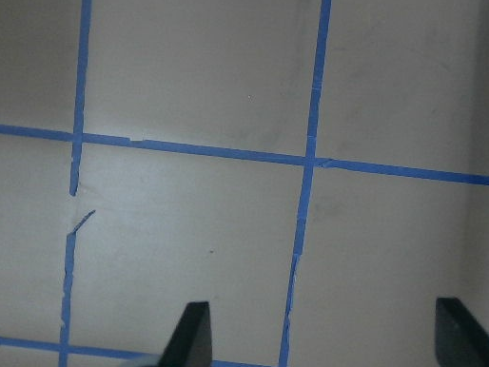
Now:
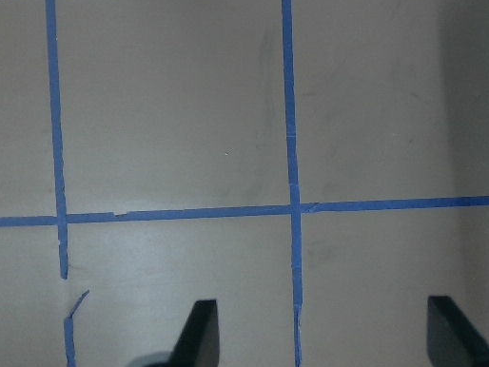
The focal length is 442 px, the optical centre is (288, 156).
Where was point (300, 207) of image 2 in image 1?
[314, 161]
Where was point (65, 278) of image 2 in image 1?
[73, 194]
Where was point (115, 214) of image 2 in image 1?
[131, 140]
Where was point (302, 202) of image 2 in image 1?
[317, 155]
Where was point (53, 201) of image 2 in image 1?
[72, 118]
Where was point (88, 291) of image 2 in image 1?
[94, 211]
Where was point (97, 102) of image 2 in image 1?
[128, 25]
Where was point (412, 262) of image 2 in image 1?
[414, 231]
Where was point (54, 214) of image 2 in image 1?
[71, 131]
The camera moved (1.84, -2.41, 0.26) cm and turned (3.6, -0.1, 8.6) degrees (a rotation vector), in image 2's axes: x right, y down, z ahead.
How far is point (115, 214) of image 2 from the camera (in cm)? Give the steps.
Match in image 1: (131, 140)
Lens distortion: small
Corrected for the turn = (131, 140) rotated by (-3.6, 0.1, -8.6) degrees = (133, 191)
Shift in y = 191 − 214 = -23 px
Pixels from centre = 191 − 156 = 35 px
Depth = (focal length × move down − pixels from centre × move ahead) / shift = (442 × (-2.41) − 35 × 0.26) / (-23) = (-1065.22 − 9.1) / (-23) = -1074.32 / (-23) = 46.7 cm
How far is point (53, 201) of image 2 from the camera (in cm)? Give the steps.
Match in image 1: (72, 118)
Lens distortion: small
Corrected for the turn = (72, 118) rotated by (-3.6, 0.1, -8.6) degrees = (72, 178)
Shift in y = 178 − 201 = -23 px
Pixels from centre = 178 − 156 = 22 px
Depth = (focal length × move down − pixels from centre × move ahead) / shift = (442 × (-2.41) − 22 × 0.26) / (-23) = (-1065.22 − 5.72) / (-23) = -1070.94 / (-23) = 46.6 cm
